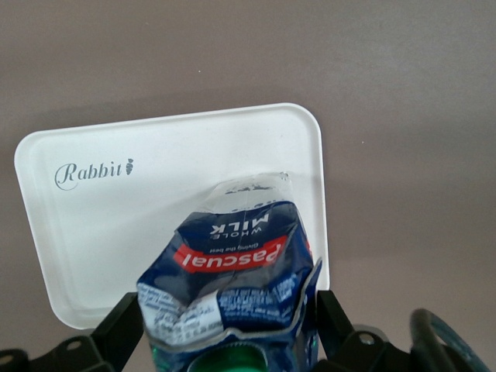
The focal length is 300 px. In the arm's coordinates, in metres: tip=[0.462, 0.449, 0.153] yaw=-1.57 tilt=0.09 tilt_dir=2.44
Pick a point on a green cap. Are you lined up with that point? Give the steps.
Green cap: at (235, 356)
Where the gripper would land: (246, 219)
Offset right in the image ~ 0.009 m (as if seen from straight overhead; perspective puts the point's pixel left of the landing spot)
Offset up in the image ~ 0.012 m (as if seen from straight overhead; perspective puts the point's pixel below the landing spot)
Image right, in the arm's axes = (cos(yaw), sin(yaw)) = (cos(-1.57), sin(-1.57)) = (0.001, -1.000)
Image up, in the arm's axes = (-sin(yaw), cos(yaw)) = (1.000, 0.001)
Move = offset right * image right + offset up * image up = 0.009 * (0.001, -1.000) + 0.012 * (1.000, 0.001) = (0.012, -0.009) m
Target = tip + move = (0.462, 0.449) + (0.012, -0.009) = (0.474, 0.440) m
Distance to move = sqrt(0.012**2 + (-0.009)**2) = 0.015 m
Lined up (within 0.02 m)? 0.015 < 0.02, so yes
